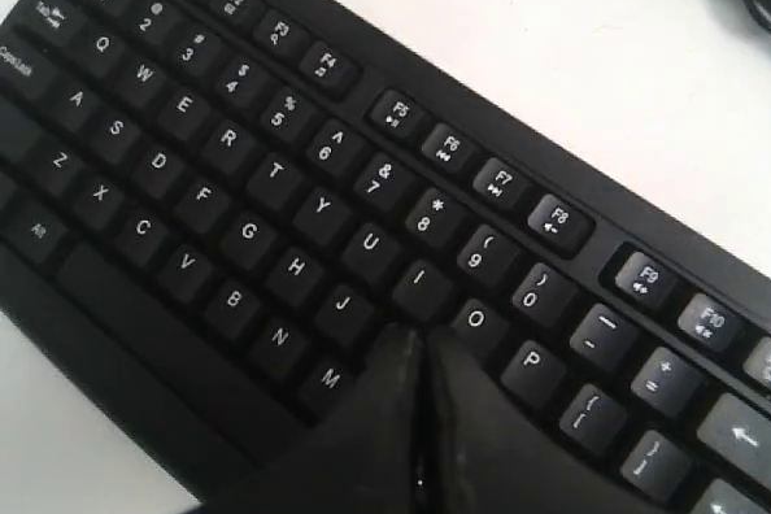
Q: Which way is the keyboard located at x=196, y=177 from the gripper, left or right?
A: Left!
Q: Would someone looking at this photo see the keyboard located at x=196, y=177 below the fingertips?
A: No.
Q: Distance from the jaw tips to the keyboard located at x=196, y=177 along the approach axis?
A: Roughly 94 mm.
